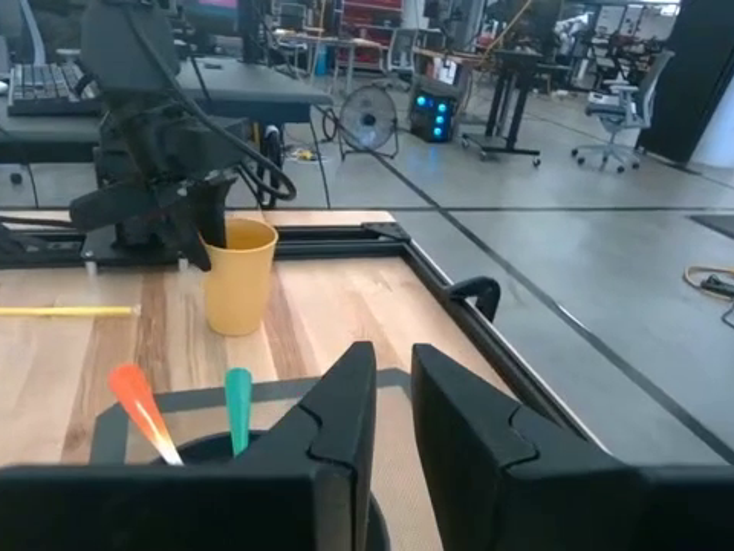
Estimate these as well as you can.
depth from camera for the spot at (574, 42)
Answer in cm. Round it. Its depth is about 509 cm.
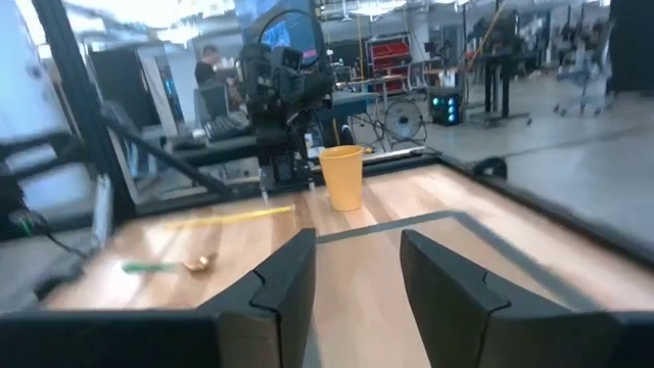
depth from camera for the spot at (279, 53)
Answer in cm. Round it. Its depth is about 60 cm.
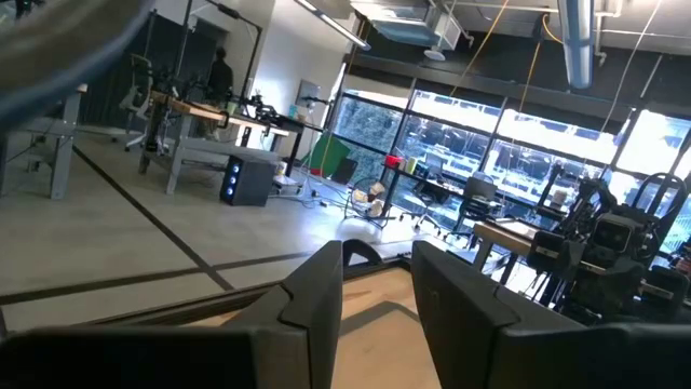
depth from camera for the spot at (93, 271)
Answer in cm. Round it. Its depth is about 186 cm.
